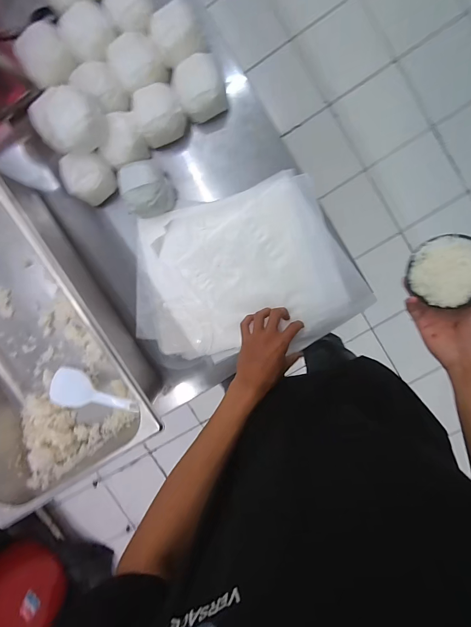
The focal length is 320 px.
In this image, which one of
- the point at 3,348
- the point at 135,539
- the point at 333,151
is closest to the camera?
the point at 135,539

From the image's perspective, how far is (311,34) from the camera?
1.295 m

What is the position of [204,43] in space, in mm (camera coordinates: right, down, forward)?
(-52, -450, 527)

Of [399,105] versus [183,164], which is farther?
[399,105]

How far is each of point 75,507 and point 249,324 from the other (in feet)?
5.278

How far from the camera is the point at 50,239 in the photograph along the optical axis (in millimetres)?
512

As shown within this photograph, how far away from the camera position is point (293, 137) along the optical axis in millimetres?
1323

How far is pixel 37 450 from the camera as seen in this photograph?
0.576m

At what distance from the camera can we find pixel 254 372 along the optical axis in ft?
1.584

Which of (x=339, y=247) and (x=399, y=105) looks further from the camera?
(x=399, y=105)

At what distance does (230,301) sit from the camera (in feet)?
1.866

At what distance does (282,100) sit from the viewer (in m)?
1.429

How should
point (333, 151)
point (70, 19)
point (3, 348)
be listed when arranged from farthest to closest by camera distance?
point (333, 151)
point (3, 348)
point (70, 19)

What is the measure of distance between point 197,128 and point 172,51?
0.111 meters

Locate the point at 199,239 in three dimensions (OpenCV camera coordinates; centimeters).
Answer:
(-6.3, -12.9, 55.0)

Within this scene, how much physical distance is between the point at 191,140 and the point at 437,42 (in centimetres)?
138.1

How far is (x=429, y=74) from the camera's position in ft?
4.333

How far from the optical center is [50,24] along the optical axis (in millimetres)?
502

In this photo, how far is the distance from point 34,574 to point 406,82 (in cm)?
257.3

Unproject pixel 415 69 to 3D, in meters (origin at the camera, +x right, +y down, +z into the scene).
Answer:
(0.749, -1.018, 1.318)

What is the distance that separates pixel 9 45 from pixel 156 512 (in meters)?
0.719

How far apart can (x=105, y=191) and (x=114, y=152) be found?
2.53 inches
